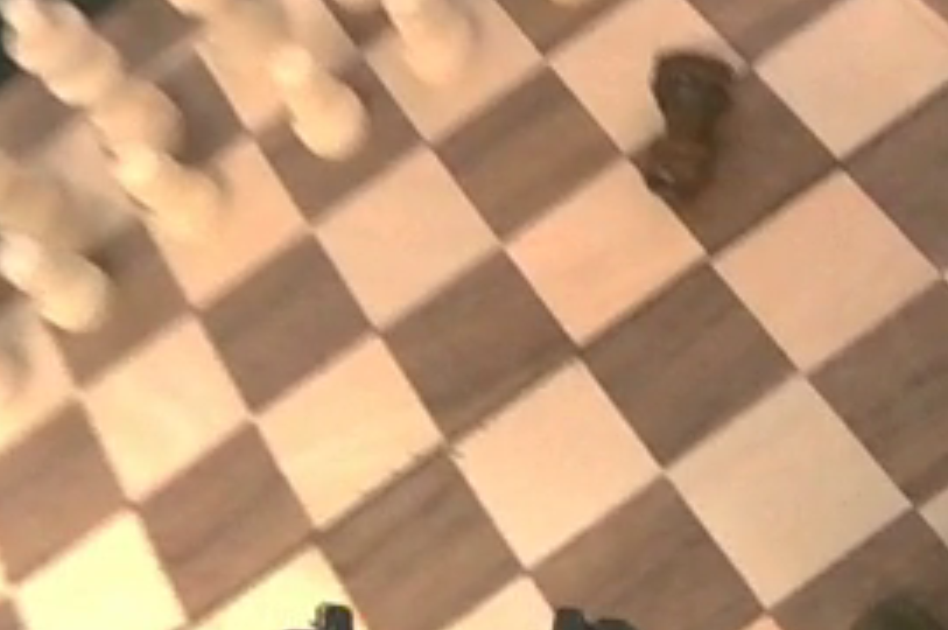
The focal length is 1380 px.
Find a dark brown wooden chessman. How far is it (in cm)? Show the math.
Pixel: (690, 82)
Edges: (672, 201), (696, 53)
Apparent size = sqrt((696 - 672)^2 + (201 - 53)^2) = 150 px
Physical size: about 3.0 cm
Depth = focal length * physical size / apparent size = 1380 * 3.0 / 150 = 27.6 cm
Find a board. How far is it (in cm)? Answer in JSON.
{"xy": [460, 393], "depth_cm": 26.5}
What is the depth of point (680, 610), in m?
0.236
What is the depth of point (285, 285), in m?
0.288
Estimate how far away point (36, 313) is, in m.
0.306
